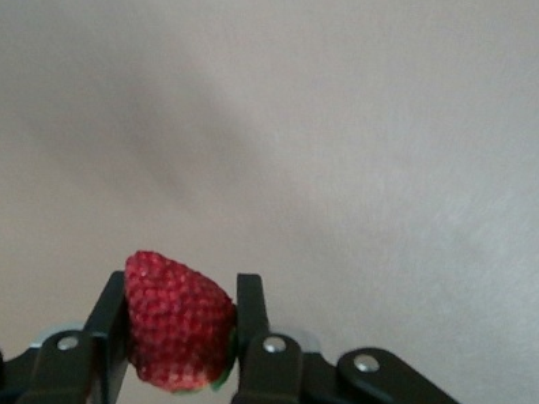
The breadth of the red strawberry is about 26 millimetres.
